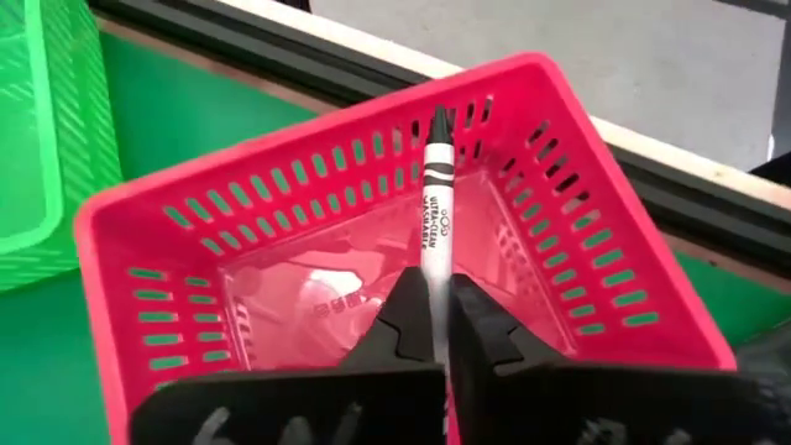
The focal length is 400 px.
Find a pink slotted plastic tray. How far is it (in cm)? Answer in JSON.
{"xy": [249, 247], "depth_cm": 16.0}
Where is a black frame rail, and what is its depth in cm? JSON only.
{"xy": [729, 221], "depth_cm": 16.6}
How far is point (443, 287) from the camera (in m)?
0.096
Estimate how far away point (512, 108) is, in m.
0.147
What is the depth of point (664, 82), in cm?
110.6
